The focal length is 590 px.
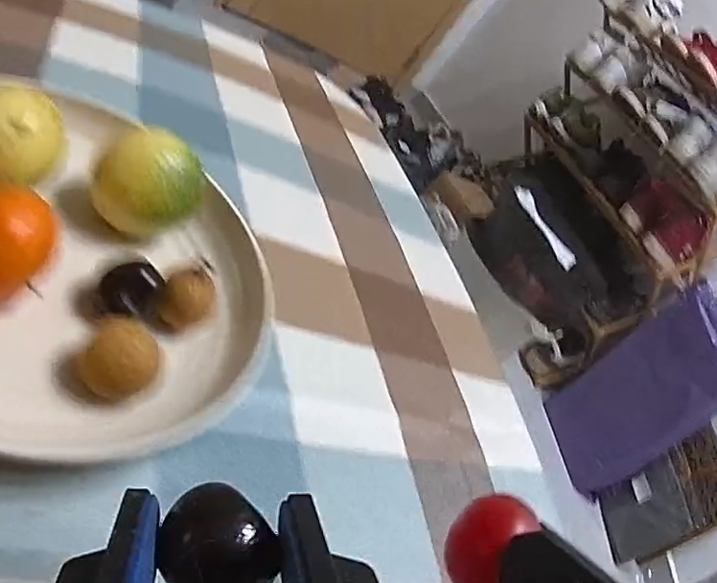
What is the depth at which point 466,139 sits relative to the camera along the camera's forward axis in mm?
2319

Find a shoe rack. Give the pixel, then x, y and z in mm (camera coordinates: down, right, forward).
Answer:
(656,142), at (-381, 766, 1322)

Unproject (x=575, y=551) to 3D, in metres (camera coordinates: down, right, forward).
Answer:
(0.064, 0.060, 0.136)

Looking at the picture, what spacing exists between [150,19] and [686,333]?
1.214 m

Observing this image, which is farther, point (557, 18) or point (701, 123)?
point (557, 18)

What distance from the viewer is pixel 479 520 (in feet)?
0.500

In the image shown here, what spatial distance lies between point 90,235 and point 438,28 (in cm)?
249.0

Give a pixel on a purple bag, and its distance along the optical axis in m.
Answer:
(657, 379), 1.233 m

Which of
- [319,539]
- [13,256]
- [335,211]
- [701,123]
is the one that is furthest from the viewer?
[701,123]

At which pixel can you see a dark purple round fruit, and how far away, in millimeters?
(218, 560), 105 millimeters

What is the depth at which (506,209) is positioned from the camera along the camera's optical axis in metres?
0.984

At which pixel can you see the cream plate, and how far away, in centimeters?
(225, 388), 20.1 centimeters

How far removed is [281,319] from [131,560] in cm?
20.1

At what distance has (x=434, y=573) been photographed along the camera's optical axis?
24.0 cm

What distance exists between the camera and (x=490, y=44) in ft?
7.561

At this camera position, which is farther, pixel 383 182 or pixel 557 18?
pixel 557 18

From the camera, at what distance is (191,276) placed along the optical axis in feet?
0.729

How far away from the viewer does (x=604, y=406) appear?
4.395ft

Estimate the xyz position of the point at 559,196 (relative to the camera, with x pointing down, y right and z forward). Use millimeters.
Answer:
(-285, 601, 1662)

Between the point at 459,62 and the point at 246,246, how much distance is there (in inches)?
95.97

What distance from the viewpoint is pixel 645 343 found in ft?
4.178
